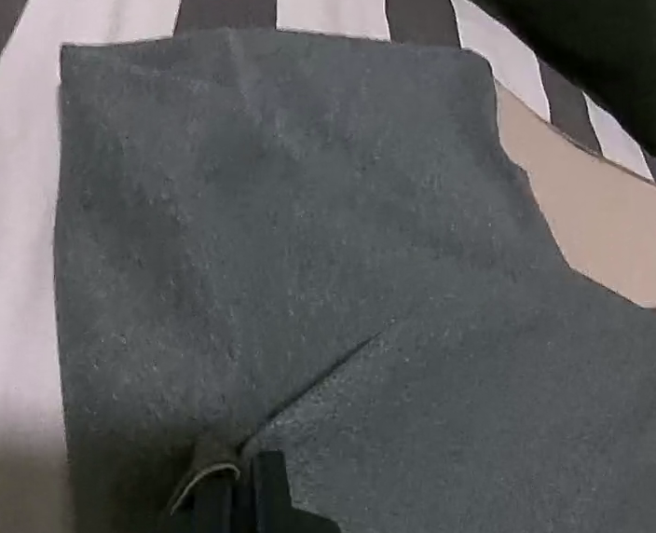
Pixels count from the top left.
Between the grey garment seen at (304, 225) and the surface at (249, 375), the one closer to the camera is the surface at (249, 375).
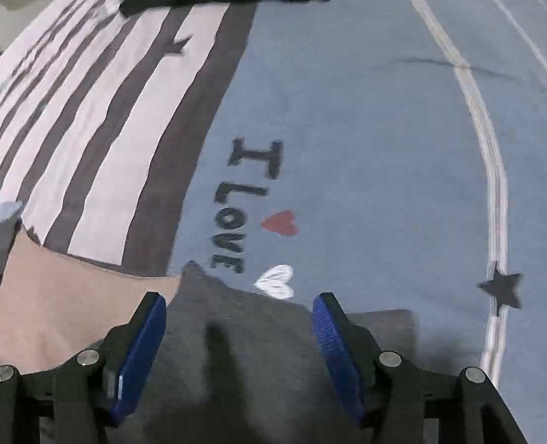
Between the surface at (207, 231) and the surface at (15, 44), the one closer to the camera is the surface at (207, 231).
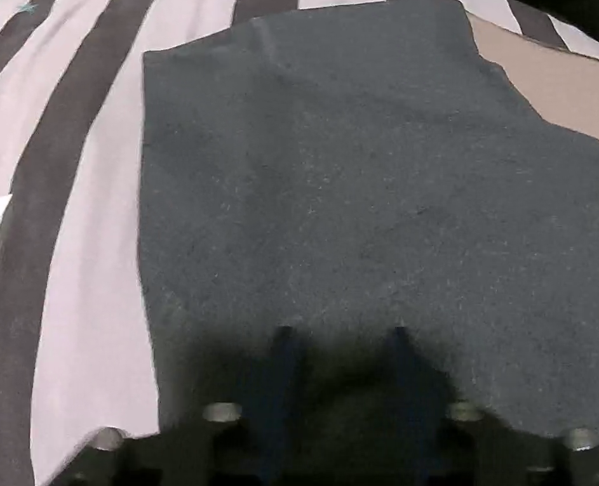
Between the surface at (85, 68) and the grey sweater seen at (418, 213), the one closer to the camera is the grey sweater seen at (418, 213).
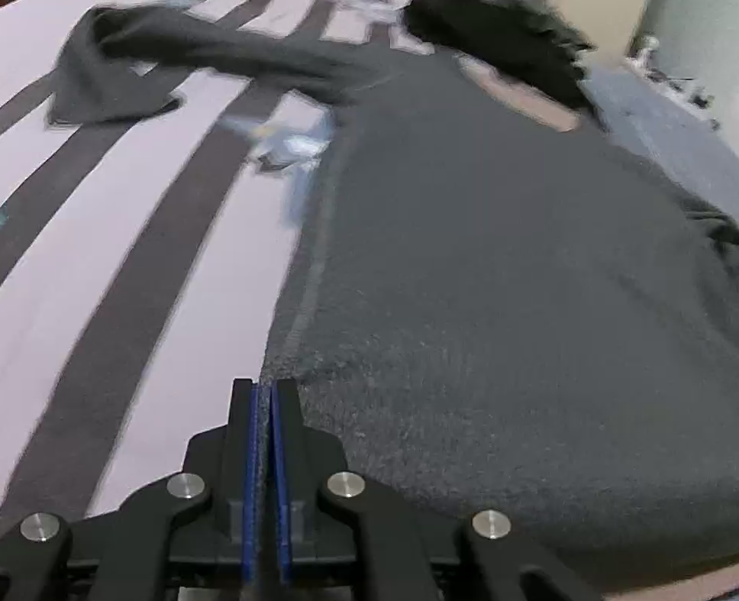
Between the surface at (290, 327) and the surface at (215, 450), the one closer to the camera is the surface at (215, 450).
